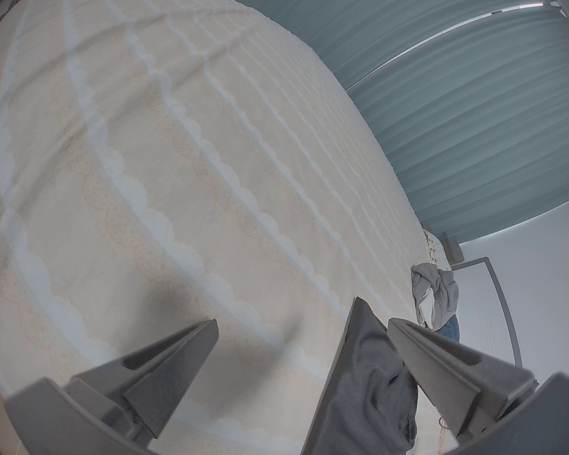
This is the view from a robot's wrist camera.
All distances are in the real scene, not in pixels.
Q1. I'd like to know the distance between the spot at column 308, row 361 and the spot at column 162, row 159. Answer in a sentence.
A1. Measured point to point, the spot at column 308, row 361 and the spot at column 162, row 159 are 20.9 centimeters apart.

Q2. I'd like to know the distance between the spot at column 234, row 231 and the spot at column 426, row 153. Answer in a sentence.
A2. Measured point to point, the spot at column 234, row 231 and the spot at column 426, row 153 are 161.2 centimeters apart.

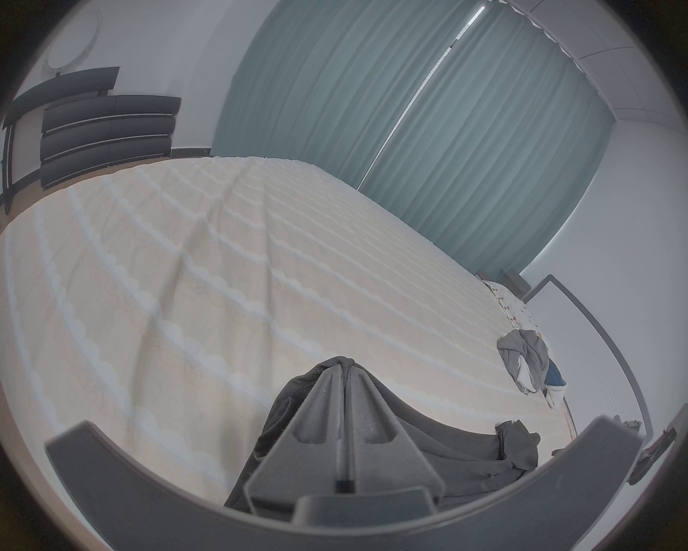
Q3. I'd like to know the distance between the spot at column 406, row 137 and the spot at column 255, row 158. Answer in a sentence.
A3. Measured point to point, the spot at column 406, row 137 and the spot at column 255, row 158 are 110.4 centimeters apart.

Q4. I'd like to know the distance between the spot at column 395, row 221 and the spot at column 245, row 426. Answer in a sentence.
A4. Measured point to point, the spot at column 395, row 221 and the spot at column 245, row 426 are 105.8 centimeters apart.

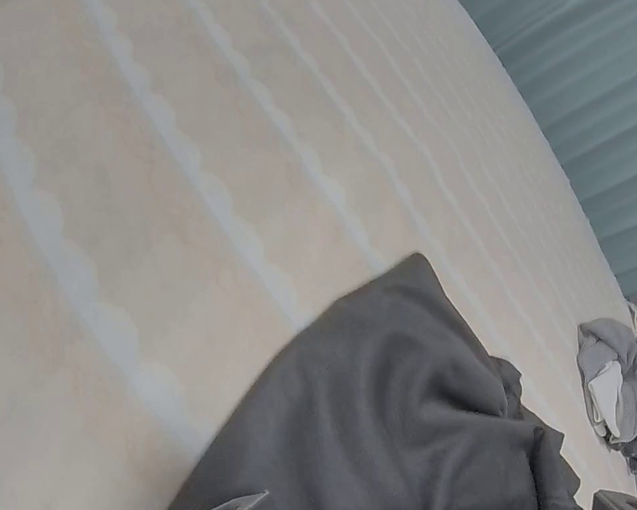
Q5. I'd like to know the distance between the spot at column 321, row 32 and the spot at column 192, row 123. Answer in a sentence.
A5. Measured point to point, the spot at column 321, row 32 and the spot at column 192, row 123 are 20.2 centimeters apart.

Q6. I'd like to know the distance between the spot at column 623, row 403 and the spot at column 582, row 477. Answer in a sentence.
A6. Measured point to point, the spot at column 623, row 403 and the spot at column 582, row 477 are 14.0 centimeters apart.

